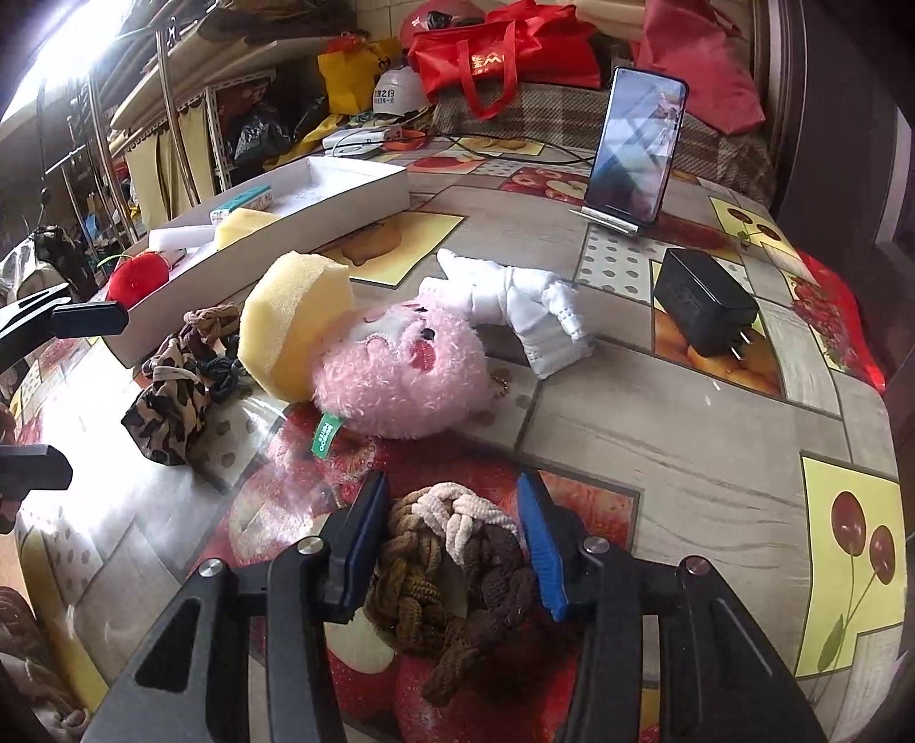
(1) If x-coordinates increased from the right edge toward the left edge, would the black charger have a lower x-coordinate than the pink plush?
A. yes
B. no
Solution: A.
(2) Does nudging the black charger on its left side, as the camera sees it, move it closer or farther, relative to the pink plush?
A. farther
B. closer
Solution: A.
